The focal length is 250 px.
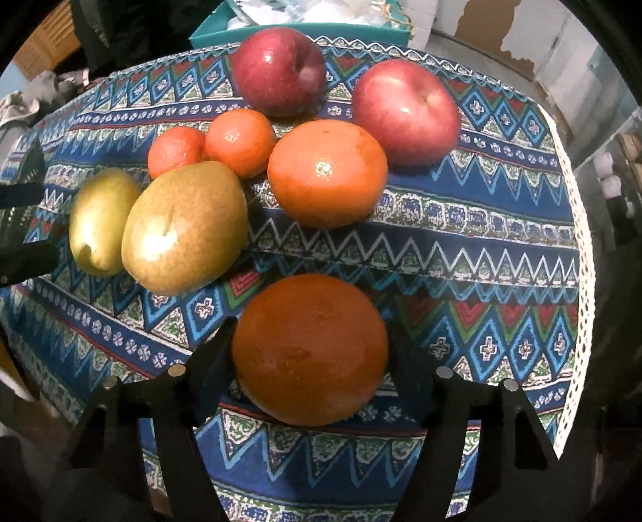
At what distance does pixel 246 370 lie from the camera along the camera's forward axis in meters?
0.084

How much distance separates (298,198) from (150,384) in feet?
0.331

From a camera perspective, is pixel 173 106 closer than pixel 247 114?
No

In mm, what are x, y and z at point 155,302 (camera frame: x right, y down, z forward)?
(-103, 28, 140)

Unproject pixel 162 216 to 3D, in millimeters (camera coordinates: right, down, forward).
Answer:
(-64, -18, 91)

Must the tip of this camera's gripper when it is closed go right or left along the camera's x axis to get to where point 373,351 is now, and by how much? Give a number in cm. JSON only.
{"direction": "right", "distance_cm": 2.2}

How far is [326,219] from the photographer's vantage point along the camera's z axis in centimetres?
12.1

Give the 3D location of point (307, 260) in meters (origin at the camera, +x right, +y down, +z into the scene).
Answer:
(-0.002, 0.000, 0.147)

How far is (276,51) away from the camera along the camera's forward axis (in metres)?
0.113

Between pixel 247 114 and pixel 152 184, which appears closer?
pixel 152 184

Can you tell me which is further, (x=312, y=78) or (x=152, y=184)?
(x=312, y=78)

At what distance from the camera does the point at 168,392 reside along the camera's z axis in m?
0.062

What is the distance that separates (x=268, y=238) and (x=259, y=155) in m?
0.051

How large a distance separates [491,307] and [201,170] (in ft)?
0.615

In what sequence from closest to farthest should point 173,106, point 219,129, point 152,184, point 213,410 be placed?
point 213,410 < point 152,184 < point 219,129 < point 173,106

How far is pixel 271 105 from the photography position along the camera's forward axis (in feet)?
0.464

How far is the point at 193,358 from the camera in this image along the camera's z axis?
0.257 feet

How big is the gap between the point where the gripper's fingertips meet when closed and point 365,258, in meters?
0.051

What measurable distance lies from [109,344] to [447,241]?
0.243 metres

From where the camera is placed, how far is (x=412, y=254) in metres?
0.142

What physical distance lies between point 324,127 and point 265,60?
0.068 m

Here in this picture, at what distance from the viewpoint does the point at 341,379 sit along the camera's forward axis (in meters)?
0.078

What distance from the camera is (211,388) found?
74 millimetres

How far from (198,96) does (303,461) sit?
0.297 meters

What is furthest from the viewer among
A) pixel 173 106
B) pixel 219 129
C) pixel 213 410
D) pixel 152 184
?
pixel 173 106

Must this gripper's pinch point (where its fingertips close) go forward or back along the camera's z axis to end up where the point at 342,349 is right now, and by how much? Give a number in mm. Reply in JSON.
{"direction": "back", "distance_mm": 49}

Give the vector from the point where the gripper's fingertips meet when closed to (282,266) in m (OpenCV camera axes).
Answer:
(-0.018, -0.033, 0.017)
